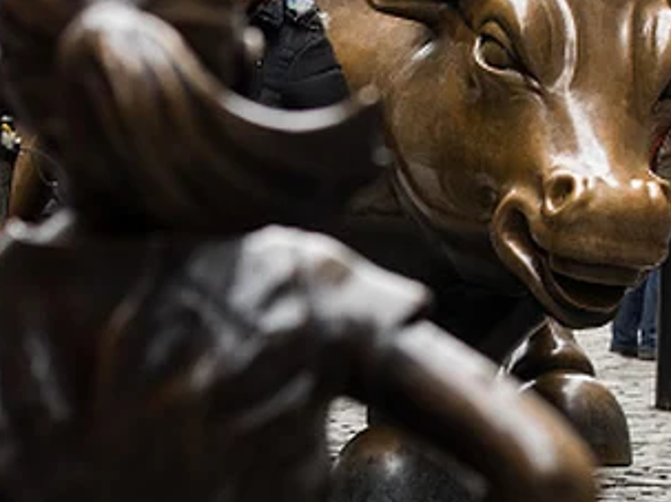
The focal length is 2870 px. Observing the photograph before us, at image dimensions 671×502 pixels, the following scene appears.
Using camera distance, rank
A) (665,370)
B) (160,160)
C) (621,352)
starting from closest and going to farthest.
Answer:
(160,160) → (665,370) → (621,352)

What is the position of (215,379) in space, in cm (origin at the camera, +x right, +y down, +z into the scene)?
(-11, 12, 276)

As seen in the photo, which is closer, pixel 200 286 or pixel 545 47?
pixel 200 286

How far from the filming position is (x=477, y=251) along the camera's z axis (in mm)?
7882

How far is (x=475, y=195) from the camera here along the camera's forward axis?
25.2 ft

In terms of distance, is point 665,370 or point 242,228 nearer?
point 242,228

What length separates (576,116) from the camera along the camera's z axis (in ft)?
24.1

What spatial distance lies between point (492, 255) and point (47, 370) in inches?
201

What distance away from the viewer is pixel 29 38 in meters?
2.84

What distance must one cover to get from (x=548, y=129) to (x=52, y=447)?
468 centimetres

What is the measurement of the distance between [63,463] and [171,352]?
0.15 metres

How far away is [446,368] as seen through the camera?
2.79 m

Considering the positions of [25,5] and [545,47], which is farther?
[545,47]

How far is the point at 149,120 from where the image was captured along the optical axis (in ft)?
8.83

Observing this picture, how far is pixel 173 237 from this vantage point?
281cm

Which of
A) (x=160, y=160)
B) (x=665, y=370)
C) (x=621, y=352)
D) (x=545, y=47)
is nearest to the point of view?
(x=160, y=160)

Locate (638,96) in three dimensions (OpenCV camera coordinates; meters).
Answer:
(0.79, -0.40, 7.47)

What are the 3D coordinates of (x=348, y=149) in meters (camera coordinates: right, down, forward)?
(0.01, -0.10, 2.78)

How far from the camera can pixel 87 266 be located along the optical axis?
2.81 m

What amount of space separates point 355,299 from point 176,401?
7.9 inches

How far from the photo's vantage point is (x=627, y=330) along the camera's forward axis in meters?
15.2

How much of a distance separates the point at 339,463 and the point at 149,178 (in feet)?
21.0

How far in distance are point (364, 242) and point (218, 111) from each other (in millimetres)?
5741
